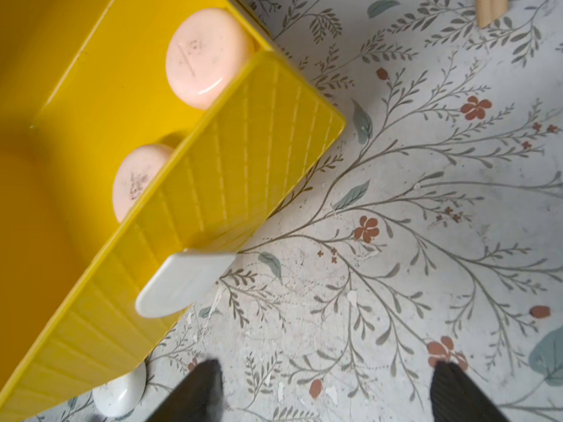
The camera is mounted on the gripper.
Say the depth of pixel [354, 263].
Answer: roughly 20.4 cm
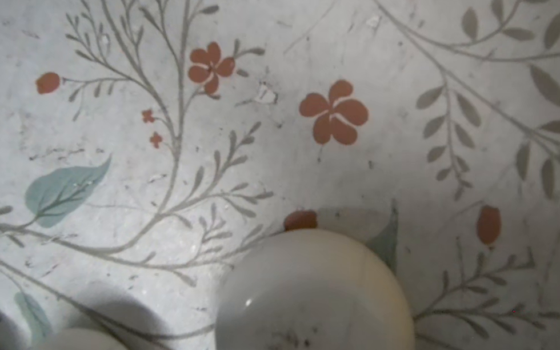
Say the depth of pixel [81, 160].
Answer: roughly 12.0 cm
